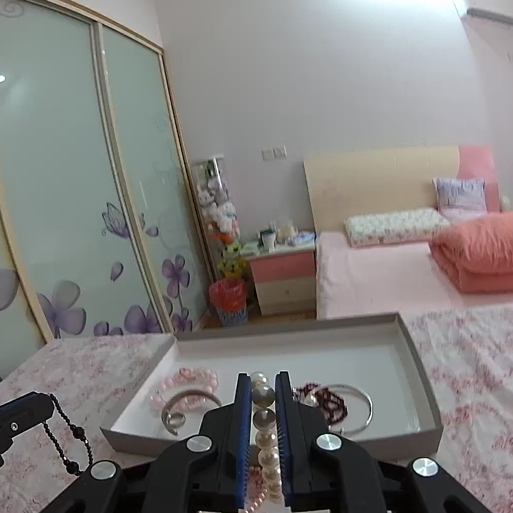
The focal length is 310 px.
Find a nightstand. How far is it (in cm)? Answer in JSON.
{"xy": [284, 271], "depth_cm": 205.8}
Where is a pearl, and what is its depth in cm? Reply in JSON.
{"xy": [265, 440], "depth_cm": 11.5}
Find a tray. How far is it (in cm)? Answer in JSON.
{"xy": [369, 353], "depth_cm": 36.4}
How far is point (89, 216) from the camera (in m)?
1.251
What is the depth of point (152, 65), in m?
1.707
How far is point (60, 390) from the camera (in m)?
0.417
